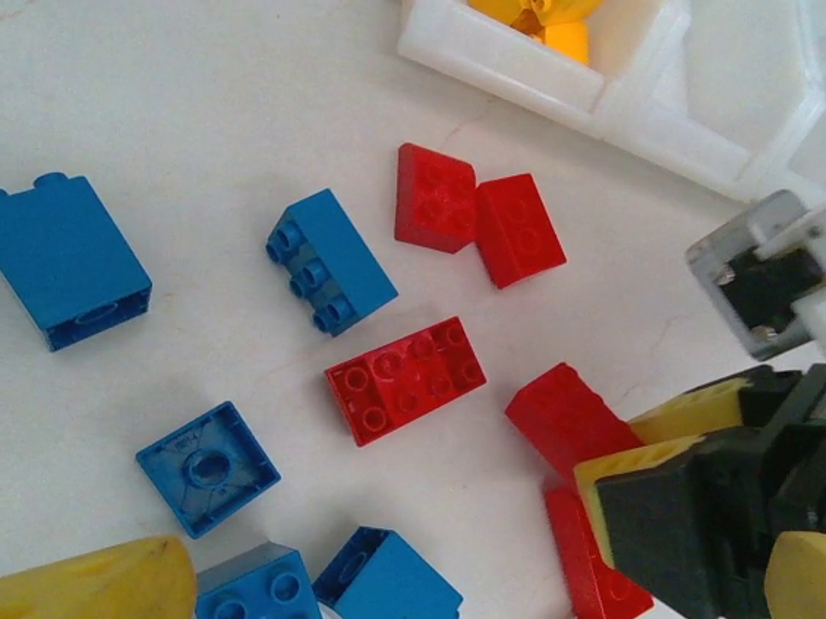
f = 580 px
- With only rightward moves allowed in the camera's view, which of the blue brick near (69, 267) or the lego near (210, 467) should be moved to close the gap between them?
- the blue brick
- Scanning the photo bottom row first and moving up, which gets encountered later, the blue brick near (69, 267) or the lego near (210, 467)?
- the blue brick
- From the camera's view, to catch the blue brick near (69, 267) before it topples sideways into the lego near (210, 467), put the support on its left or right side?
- right
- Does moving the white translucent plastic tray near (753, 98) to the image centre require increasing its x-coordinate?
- no
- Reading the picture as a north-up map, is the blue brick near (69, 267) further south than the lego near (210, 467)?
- no
